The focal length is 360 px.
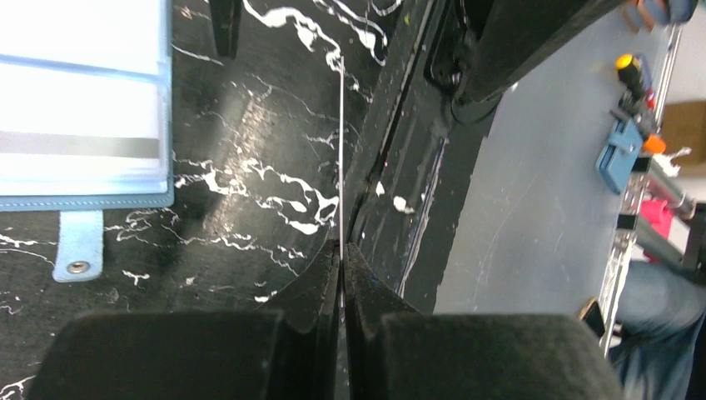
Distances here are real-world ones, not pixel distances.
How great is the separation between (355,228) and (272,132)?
0.385 ft

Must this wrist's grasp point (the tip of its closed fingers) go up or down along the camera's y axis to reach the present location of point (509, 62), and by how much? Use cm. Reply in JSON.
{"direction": "up", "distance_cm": 6.3}

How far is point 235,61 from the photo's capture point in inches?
10.46

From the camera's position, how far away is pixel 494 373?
0.098 ft

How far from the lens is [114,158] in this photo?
21.9 centimetres

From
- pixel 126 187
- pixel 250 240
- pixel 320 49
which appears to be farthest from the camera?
pixel 320 49

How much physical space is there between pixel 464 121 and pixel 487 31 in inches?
11.49

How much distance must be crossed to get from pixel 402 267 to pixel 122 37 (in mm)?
296

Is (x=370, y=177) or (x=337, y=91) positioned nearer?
(x=337, y=91)

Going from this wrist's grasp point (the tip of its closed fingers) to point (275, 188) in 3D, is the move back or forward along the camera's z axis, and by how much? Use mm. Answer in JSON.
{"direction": "forward", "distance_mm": 140}

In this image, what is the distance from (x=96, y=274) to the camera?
0.196 m

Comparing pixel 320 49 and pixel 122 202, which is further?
pixel 320 49

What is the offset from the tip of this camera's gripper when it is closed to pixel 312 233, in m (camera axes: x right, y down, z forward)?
(-0.027, 0.008, 0.161)

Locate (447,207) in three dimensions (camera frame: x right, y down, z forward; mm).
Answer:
(110, 5, 393)

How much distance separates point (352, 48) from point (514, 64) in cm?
23.1

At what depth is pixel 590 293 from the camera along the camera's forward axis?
0.588 metres

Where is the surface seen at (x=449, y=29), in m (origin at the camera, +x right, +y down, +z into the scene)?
(0.108, -0.182, 0.374)

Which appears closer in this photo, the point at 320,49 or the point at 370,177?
the point at 320,49

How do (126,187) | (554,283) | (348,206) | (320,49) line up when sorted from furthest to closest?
(554,283) → (348,206) → (320,49) → (126,187)

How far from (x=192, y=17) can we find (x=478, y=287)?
39.6 centimetres

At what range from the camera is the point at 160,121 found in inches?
9.10

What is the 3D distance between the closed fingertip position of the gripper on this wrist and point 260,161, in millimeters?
155

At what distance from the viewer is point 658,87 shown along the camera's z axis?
0.675 meters

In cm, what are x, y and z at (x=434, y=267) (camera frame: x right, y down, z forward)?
(9.5, 6.9, 38.8)

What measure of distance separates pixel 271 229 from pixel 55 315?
0.483ft

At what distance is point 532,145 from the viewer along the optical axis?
1.548ft

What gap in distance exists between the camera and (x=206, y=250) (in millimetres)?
265
